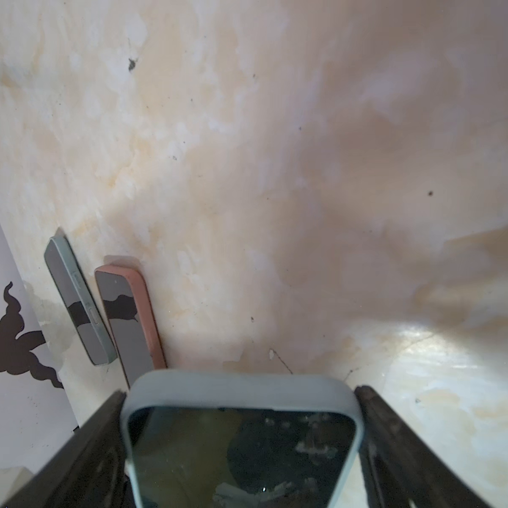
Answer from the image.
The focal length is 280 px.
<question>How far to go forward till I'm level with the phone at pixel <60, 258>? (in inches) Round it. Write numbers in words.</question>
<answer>nine inches</answer>
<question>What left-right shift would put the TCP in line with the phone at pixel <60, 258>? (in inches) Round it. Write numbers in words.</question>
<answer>left: eight inches</answer>
